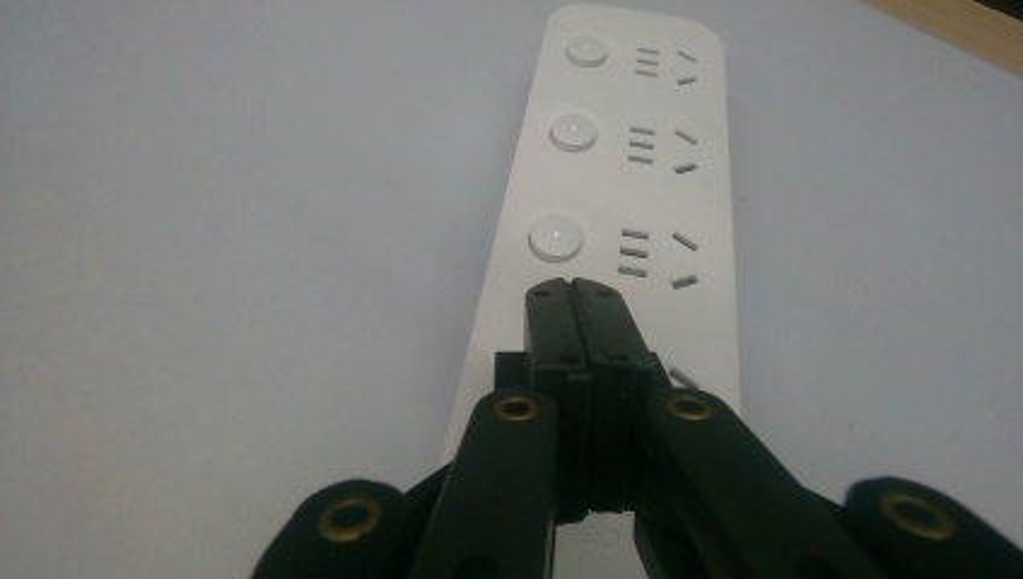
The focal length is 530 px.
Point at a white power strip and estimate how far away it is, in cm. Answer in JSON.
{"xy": [616, 213], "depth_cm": 15.6}
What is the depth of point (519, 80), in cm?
22.9
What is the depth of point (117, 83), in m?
0.21
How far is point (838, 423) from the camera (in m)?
0.16
